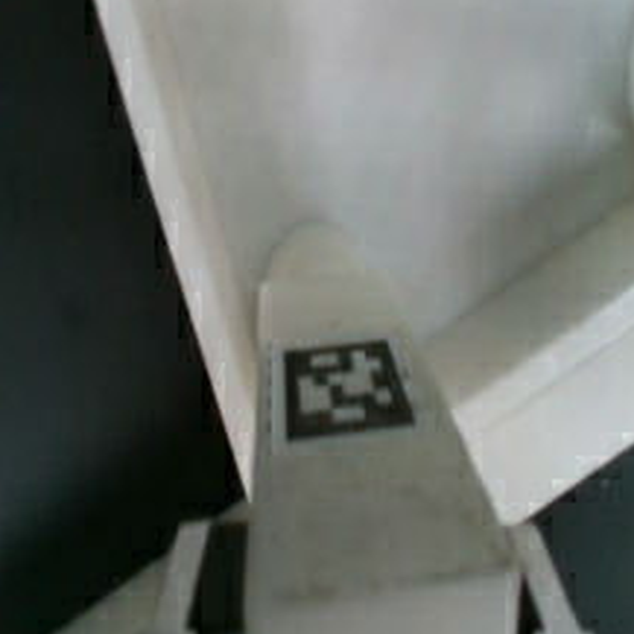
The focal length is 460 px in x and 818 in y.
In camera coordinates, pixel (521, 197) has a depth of 137 mm.
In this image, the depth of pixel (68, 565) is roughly 150 mm.
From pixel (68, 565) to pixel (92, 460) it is 24 mm.
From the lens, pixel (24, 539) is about 146 mm away.
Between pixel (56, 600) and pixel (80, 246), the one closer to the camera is pixel (80, 246).
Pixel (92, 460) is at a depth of 143 mm.
